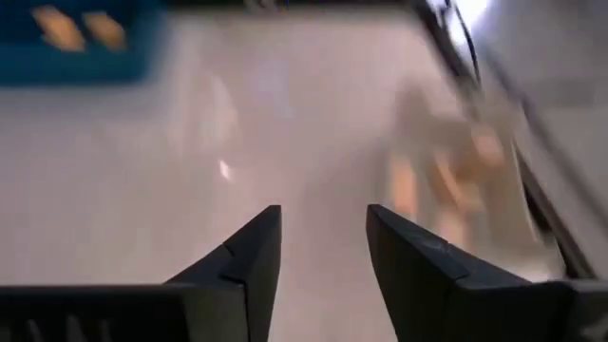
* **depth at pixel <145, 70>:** 0.414 metres
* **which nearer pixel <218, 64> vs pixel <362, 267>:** Pixel <362, 267>
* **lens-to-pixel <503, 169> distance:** 0.310 metres
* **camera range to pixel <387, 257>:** 0.090 metres
